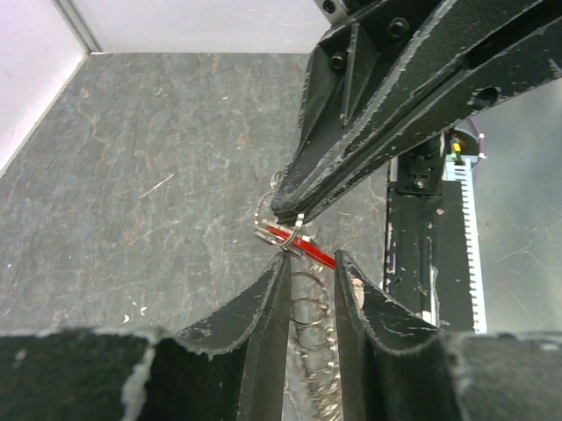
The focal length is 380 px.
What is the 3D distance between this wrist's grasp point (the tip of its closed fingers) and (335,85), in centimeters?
7.4

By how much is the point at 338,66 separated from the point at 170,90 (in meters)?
0.73

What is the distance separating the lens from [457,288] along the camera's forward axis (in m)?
0.49

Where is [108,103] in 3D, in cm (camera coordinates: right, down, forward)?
(-35.5, -22.3, 82.0)

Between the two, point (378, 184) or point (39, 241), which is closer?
point (378, 184)

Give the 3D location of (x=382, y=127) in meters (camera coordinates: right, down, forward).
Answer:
(0.034, -0.028, 0.124)

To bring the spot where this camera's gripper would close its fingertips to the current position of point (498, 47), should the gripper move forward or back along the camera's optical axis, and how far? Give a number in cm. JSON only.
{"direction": "back", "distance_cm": 3.3}

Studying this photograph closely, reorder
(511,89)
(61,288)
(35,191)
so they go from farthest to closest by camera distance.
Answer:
(35,191), (61,288), (511,89)

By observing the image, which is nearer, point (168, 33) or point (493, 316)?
point (493, 316)

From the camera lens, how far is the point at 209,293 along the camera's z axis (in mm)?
548

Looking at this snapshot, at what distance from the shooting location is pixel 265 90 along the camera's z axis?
77.2 cm

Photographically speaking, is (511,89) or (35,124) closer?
(511,89)

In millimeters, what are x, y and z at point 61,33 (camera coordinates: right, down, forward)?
(-487, -396, 893)

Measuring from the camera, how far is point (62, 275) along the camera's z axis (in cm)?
60.4

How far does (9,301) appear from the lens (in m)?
0.59

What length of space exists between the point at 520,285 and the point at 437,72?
0.47 m

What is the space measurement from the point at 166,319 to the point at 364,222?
0.32m

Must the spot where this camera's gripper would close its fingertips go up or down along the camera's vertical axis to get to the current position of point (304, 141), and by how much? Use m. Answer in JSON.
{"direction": "up", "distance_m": 0.046}

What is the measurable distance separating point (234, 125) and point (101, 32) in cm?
47.3

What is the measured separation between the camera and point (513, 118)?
25.04 inches

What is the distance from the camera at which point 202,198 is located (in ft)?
2.11

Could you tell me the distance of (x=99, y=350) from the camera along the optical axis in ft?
0.11

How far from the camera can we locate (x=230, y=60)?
0.85m

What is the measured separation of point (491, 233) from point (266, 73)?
0.54m

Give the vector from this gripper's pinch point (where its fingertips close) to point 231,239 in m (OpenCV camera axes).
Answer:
(-0.086, 0.026, 0.442)

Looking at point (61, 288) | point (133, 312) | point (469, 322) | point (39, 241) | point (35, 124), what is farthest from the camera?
point (35, 124)

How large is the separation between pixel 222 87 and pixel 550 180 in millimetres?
628
